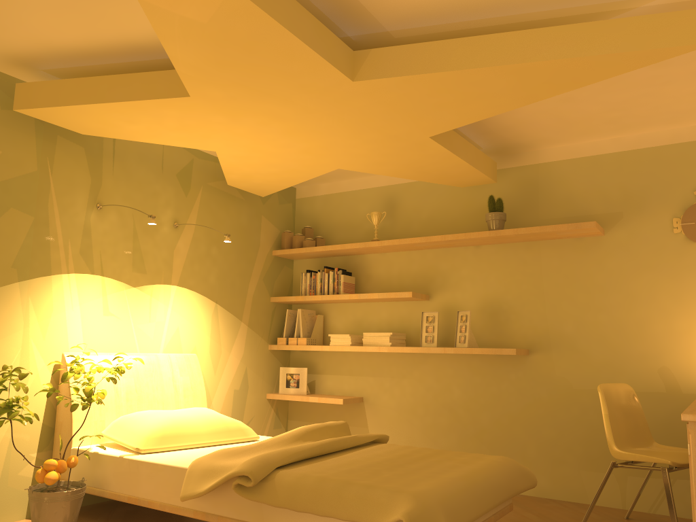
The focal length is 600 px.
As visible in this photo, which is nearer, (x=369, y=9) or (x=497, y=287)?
(x=369, y=9)

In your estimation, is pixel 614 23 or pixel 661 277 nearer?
pixel 614 23

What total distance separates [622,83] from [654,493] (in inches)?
95.9

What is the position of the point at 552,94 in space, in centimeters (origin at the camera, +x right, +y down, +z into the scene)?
(97, -79, 285)

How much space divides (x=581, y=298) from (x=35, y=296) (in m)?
3.39

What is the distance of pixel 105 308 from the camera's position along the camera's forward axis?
3747mm

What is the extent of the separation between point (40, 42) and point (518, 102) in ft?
7.76

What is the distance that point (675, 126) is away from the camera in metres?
3.86

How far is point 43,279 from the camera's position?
11.2 feet

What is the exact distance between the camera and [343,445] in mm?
3084

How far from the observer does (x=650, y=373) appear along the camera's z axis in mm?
3768

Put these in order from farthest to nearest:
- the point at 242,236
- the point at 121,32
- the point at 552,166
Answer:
the point at 242,236 > the point at 552,166 > the point at 121,32

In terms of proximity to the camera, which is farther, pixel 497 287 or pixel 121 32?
pixel 497 287

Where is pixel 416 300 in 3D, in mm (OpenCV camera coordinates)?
(535, 309, 4678)

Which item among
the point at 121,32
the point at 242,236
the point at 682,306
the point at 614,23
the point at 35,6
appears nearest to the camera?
the point at 614,23

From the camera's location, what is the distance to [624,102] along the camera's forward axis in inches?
138

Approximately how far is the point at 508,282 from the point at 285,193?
7.00 feet

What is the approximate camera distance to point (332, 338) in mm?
4729

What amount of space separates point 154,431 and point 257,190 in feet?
6.88

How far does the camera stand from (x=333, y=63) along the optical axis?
2615 mm

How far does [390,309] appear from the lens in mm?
4816

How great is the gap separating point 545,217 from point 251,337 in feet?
8.02

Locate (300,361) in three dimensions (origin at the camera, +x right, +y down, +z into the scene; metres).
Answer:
(-0.41, 0.87, 5.21)
